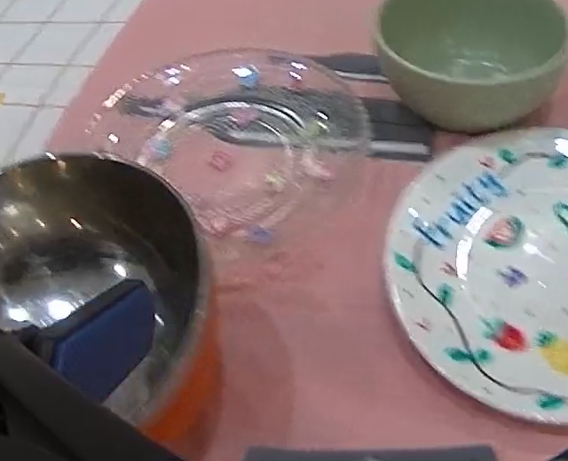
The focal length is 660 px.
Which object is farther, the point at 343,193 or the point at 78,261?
the point at 343,193

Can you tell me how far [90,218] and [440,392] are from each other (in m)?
0.149

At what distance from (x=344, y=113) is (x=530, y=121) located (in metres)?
0.096

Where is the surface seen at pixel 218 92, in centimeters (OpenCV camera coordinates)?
(-3.6, -7.4, 35.7)

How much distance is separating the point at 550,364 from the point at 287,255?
4.75 inches

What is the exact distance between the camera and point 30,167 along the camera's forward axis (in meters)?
0.249

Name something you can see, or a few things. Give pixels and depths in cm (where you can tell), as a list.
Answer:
- clear glass plate [240,136]
- white painted plate [522,243]: 27.2 cm
- green bowl [469,57]: 33.5 cm

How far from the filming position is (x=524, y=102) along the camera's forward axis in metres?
0.282

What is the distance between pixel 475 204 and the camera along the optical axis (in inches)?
11.34

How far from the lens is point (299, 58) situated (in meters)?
0.353

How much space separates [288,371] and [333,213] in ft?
0.259

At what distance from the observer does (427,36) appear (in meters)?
0.331

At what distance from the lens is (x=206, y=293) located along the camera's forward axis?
0.666ft

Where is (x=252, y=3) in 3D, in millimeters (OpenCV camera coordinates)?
(-23, -150, 424)

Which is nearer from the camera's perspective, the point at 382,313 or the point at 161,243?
the point at 161,243

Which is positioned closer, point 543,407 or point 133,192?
point 543,407

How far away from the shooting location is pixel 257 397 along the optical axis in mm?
254

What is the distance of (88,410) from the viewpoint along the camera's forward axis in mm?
75
